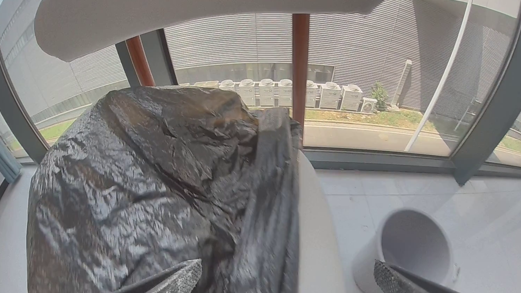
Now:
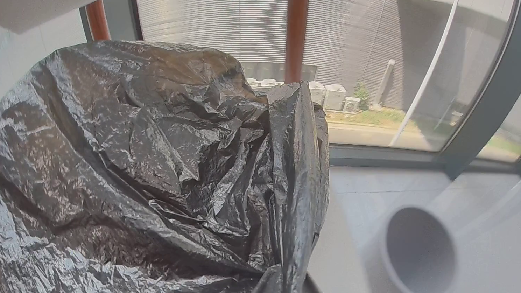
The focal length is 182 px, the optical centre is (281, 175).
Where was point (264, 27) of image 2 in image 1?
[282, 29]
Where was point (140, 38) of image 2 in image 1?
[167, 39]
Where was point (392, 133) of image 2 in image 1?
[410, 135]
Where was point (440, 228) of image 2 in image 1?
[438, 230]
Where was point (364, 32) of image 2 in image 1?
[379, 33]
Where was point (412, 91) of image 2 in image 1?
[430, 92]
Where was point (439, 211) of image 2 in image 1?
[449, 213]
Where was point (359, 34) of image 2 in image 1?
[375, 36]
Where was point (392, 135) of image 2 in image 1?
[409, 136]
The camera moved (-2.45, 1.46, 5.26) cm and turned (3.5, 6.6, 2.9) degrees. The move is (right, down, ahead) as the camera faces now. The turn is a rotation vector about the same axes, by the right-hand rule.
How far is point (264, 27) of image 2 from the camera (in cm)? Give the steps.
Match in image 1: (282, 29)
Lens distortion: too large to triangulate
Estimated depth ≈ 43.9 cm
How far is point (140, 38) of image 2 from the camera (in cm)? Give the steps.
Match in image 1: (167, 39)
Lens distortion: too large to triangulate
Estimated depth ≈ 38.9 cm
